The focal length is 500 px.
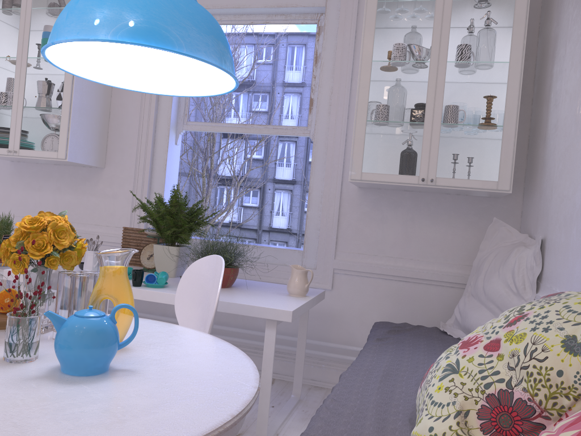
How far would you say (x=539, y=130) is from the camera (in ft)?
8.48

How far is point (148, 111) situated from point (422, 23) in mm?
1894

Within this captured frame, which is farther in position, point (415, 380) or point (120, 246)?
point (120, 246)

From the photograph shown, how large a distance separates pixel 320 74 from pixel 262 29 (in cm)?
57

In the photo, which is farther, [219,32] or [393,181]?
[393,181]

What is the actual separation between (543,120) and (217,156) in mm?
4998

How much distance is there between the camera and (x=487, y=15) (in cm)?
255

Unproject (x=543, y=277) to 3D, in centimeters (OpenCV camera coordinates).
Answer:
(112, 26, 222)

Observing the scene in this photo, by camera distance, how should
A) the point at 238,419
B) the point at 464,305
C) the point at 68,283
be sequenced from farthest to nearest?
1. the point at 464,305
2. the point at 68,283
3. the point at 238,419

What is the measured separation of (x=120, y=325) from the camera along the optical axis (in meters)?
1.32

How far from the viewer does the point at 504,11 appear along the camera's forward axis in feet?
8.30

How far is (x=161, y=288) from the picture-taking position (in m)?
2.40

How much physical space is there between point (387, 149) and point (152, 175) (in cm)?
169

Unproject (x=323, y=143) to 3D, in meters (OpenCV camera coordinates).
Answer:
(0.21, -0.47, 3.20)

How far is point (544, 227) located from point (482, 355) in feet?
4.59

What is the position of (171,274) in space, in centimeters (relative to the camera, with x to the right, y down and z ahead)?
(-66, 31, 279)

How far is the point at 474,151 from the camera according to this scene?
255cm

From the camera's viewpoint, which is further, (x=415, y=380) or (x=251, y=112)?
(x=251, y=112)

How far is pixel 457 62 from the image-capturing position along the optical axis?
2583 millimetres

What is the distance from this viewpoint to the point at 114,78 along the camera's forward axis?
1732mm

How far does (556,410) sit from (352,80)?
250 centimetres

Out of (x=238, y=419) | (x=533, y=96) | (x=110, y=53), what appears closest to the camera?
(x=238, y=419)

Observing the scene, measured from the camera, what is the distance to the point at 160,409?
0.97 m
